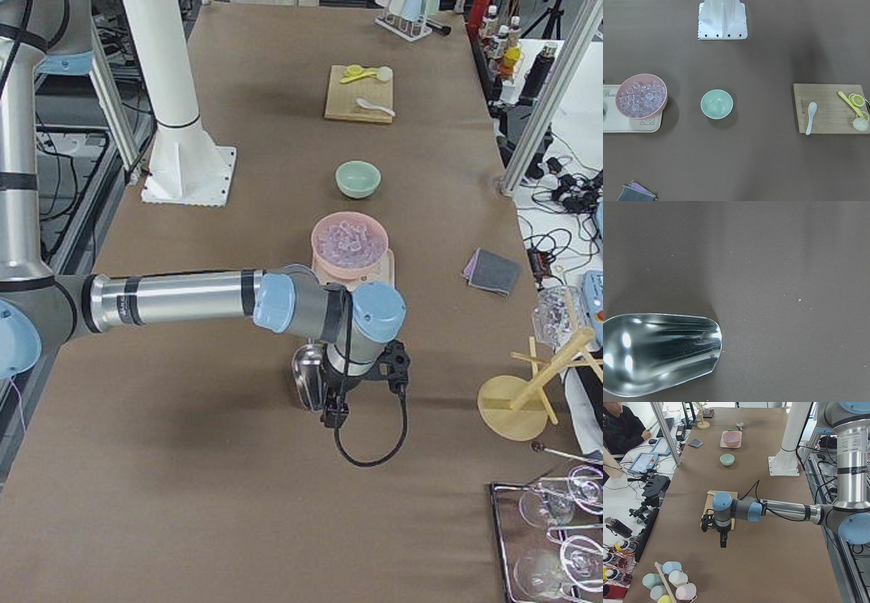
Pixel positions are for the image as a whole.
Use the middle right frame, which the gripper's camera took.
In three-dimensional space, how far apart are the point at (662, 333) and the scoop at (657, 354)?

about 25 millimeters

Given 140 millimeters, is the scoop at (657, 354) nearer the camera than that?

no

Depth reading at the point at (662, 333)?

about 317 millimeters

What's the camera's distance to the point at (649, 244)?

about 306 millimeters

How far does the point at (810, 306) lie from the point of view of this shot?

about 313 millimeters

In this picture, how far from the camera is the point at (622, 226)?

about 303 millimeters

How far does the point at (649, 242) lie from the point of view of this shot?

about 305 millimeters

